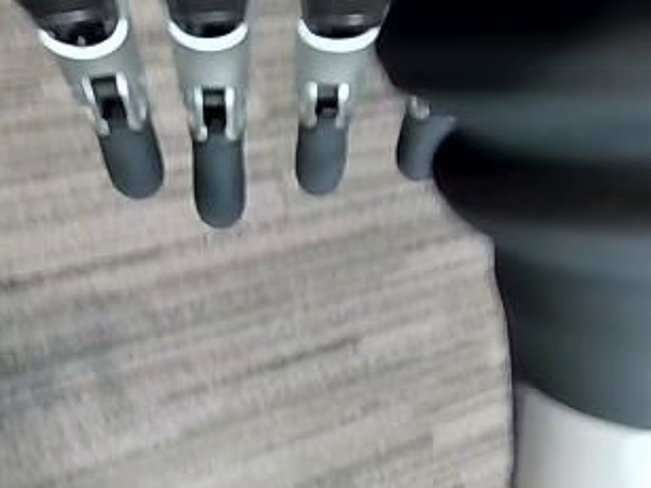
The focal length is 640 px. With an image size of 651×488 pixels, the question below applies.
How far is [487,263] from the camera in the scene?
76.8 cm

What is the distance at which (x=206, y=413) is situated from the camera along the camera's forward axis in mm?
593

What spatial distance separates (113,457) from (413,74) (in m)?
0.562

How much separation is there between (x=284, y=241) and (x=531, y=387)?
59.9 centimetres

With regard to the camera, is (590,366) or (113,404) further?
(113,404)

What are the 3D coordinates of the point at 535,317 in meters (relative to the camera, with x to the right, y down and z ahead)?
(0.021, 0.008, 0.065)

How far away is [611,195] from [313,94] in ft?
0.359

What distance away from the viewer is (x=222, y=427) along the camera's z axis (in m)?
0.597

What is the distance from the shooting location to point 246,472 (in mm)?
599

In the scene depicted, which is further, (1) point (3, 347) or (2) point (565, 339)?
(1) point (3, 347)

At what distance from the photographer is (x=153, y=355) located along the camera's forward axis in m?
0.581

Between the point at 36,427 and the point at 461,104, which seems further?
the point at 36,427

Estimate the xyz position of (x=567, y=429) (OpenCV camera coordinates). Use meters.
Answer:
(0.025, 0.020, 0.068)

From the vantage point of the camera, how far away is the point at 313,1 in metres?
0.123

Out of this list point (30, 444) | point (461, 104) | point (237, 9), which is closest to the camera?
point (461, 104)

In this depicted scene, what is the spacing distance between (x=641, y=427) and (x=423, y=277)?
2.198 ft

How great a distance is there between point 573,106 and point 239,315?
0.588 meters

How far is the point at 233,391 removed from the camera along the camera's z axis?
609mm

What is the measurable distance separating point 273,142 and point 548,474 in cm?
62.9

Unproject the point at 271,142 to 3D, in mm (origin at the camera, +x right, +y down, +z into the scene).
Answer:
(-57, -104, 681)

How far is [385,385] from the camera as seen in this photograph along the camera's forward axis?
683 millimetres

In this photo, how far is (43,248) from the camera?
55.7 centimetres

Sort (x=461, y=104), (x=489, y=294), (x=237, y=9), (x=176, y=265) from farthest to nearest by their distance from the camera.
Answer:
(x=489, y=294)
(x=176, y=265)
(x=237, y=9)
(x=461, y=104)
